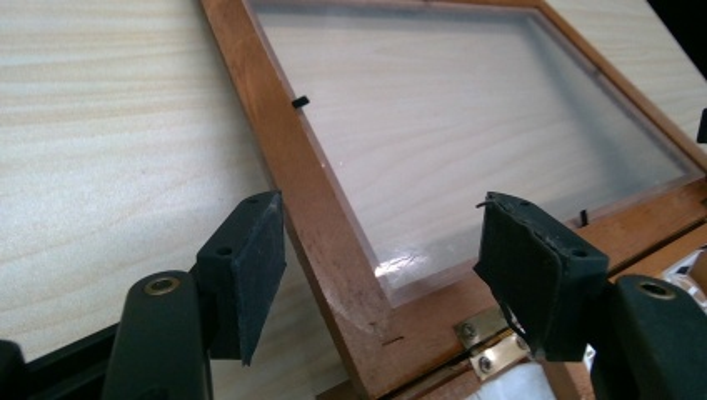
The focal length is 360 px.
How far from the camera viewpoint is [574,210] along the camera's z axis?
0.22 metres

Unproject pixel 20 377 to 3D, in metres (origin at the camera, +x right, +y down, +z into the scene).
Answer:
(-0.048, 0.026, 0.052)

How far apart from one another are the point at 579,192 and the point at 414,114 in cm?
12.4

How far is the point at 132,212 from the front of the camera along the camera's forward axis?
0.413ft

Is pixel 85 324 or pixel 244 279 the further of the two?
pixel 85 324

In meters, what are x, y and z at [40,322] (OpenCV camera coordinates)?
(-0.091, 0.036, 0.105)

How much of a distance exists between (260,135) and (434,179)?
0.10 meters

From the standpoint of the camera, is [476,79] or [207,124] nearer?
[207,124]

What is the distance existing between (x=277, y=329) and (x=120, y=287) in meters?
0.05

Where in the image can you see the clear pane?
[467, 125]

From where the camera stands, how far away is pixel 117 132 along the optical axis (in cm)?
13.4

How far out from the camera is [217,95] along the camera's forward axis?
0.16 meters

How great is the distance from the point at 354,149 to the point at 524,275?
109mm

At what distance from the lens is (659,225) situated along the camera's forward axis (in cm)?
16.0

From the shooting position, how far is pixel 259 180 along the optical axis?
0.15m

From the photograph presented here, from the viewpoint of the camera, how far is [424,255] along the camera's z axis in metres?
0.16

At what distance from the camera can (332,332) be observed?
0.09 m

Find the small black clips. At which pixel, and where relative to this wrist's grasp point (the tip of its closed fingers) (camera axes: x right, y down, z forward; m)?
[300, 102], offset (-0.029, -0.042, 0.019)
